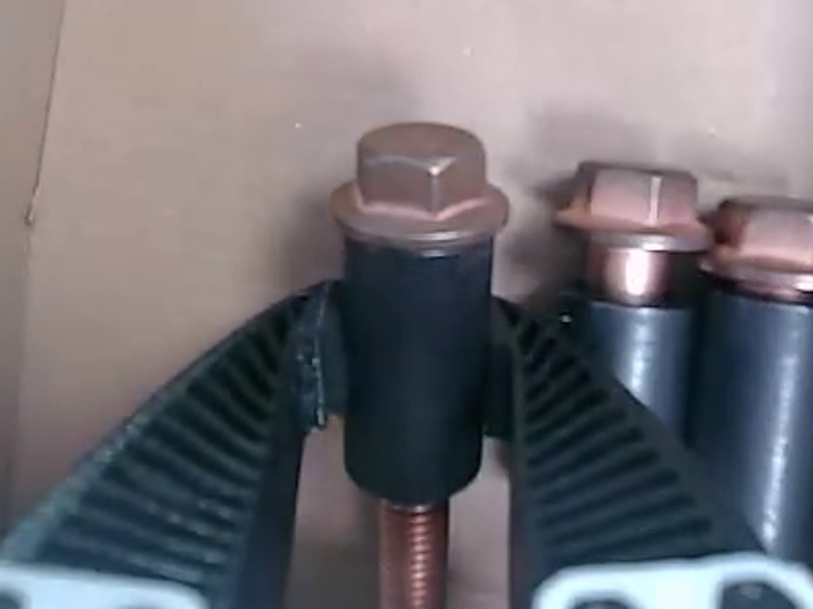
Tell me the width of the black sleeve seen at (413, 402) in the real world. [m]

0.019 meters.

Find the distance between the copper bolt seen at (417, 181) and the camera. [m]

0.113 meters.

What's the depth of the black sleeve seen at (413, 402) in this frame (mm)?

121 millimeters.

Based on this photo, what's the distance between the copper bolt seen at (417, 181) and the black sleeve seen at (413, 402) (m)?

0.030 meters.

